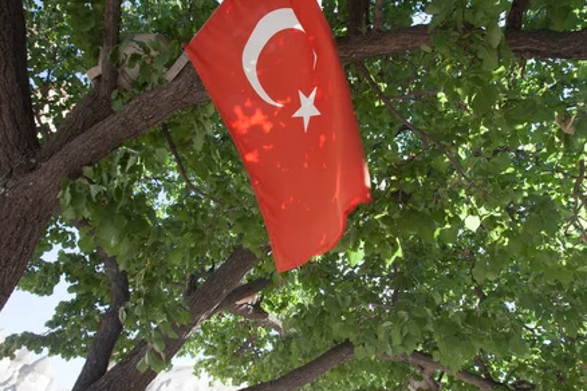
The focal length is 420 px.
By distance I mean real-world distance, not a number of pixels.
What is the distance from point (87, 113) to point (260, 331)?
7375 mm

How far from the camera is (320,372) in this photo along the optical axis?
5.36 m

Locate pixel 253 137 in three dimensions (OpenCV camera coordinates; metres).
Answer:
(-0.19, -0.29, 2.16)

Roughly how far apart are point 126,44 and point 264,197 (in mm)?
1705

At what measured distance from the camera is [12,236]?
2970 mm

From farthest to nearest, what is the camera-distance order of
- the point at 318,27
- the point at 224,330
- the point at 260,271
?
the point at 224,330 > the point at 260,271 > the point at 318,27

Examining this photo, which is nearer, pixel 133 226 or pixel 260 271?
pixel 133 226

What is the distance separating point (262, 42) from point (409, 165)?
170 centimetres

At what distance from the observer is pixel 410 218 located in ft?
10.4

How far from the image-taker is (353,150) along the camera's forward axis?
1.99m

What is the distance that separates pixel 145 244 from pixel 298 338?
126 inches

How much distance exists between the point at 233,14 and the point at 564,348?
5.67 metres

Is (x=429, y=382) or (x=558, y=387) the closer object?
(x=558, y=387)

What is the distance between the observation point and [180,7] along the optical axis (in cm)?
434

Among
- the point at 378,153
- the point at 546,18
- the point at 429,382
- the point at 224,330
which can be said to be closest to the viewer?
the point at 546,18

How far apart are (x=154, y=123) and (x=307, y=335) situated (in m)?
2.97

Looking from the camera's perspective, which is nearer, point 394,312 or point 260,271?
point 394,312

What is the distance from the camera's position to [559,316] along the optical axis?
376 cm

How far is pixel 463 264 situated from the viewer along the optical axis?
5.84 m

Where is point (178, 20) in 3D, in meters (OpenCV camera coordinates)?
(-0.95, -1.47, 3.71)

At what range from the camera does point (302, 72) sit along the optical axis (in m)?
2.03

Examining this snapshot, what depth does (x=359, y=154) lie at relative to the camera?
6.61 feet

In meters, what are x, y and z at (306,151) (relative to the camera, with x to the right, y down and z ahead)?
(0.07, -0.21, 2.03)
